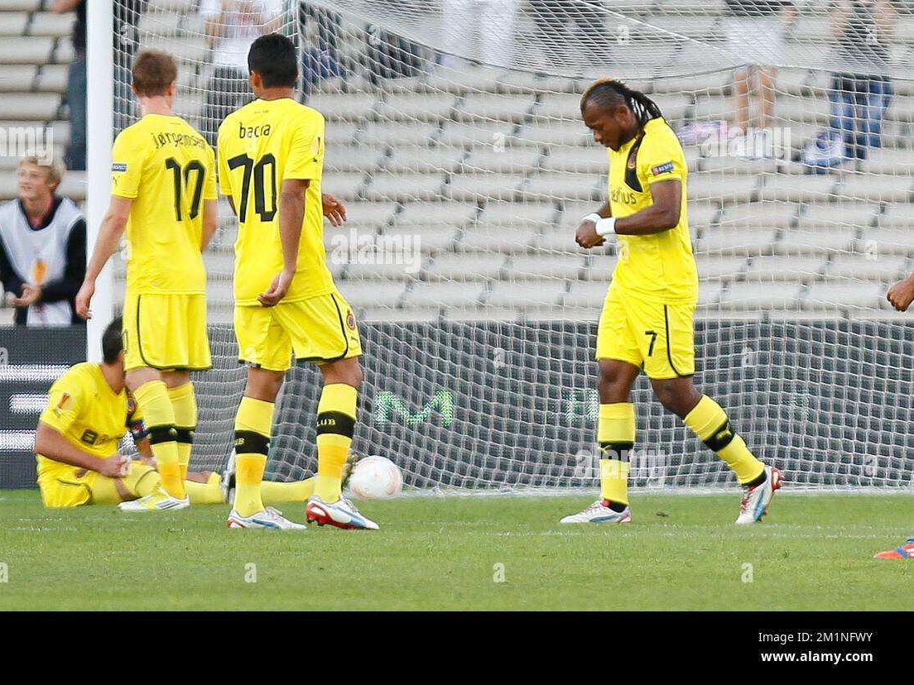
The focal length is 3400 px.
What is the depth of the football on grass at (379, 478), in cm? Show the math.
Endpoints: (347, 481), (403, 481)
Real span ~ 26.5 cm
Span in the image = 403 - 347 = 56 px
Depth = focal length * real span / span in the image = 3400 * 26.5 / 56 = 1608.9 cm
